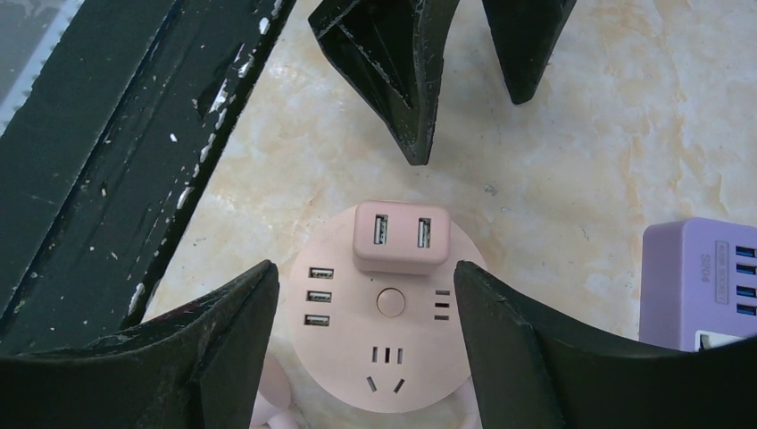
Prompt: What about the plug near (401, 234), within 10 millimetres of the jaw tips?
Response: Nope.

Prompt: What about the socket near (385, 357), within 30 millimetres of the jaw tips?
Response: Nope.

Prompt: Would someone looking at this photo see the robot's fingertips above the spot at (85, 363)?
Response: Yep.

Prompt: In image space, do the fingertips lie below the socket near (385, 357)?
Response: Nope.

